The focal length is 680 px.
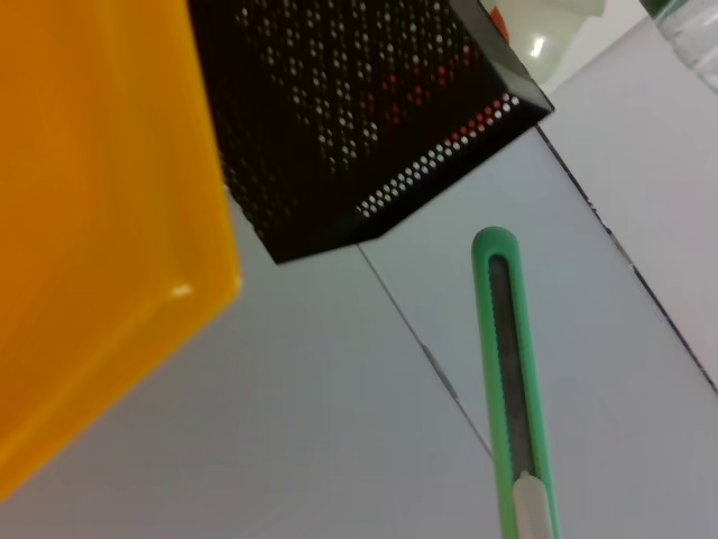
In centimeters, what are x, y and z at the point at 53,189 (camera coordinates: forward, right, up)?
(11.0, -5.0, 1.3)

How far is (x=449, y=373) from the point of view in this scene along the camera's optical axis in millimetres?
524

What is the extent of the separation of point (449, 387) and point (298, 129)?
383 mm

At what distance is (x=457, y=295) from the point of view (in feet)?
1.896

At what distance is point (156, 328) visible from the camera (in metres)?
0.110

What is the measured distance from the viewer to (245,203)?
17.4 centimetres

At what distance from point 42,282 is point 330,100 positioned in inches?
2.99

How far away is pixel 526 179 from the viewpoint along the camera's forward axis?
2.492 feet

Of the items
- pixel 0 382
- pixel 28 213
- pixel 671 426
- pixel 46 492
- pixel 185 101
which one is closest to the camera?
pixel 185 101

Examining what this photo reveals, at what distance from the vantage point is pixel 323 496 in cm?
40.3

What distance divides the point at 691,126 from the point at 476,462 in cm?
47.7

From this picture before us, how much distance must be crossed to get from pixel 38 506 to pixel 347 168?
24.6 centimetres

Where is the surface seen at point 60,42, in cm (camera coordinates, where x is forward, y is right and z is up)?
(9.8, -4.4, 3.3)

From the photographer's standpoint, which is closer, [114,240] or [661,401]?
[114,240]

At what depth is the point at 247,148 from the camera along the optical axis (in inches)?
6.79

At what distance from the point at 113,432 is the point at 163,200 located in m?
0.280

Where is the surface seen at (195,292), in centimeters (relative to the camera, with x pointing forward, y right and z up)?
(10.3, -2.6, -0.3)

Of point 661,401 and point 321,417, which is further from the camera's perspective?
point 661,401

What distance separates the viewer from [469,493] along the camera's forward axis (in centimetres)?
47.9

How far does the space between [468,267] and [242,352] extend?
0.259 metres

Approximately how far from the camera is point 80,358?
0.122 metres

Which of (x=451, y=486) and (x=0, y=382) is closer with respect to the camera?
(x=0, y=382)

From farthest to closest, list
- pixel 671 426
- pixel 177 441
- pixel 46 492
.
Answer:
pixel 671 426, pixel 177 441, pixel 46 492
